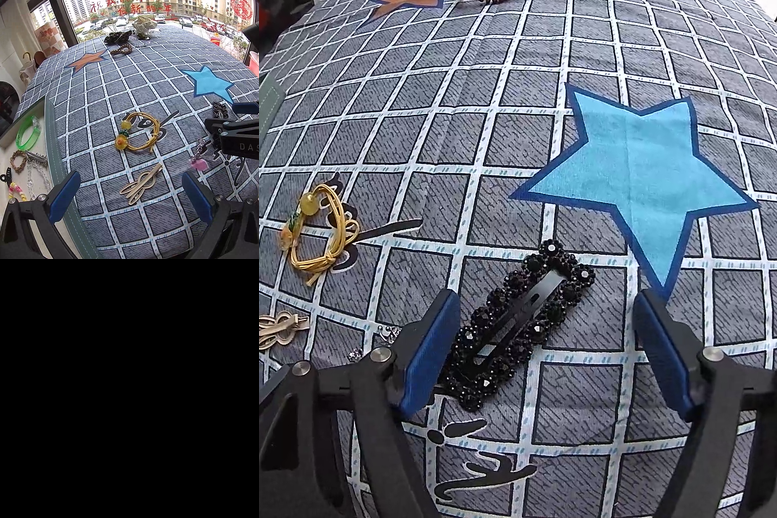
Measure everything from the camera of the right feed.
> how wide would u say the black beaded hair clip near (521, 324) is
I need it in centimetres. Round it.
Roughly 3 cm.
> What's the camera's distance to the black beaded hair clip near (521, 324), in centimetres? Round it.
Roughly 11 cm.
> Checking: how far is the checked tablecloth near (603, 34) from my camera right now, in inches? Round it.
Roughly 8 in.
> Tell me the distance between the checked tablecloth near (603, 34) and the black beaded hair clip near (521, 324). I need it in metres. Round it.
Roughly 0.22 m.
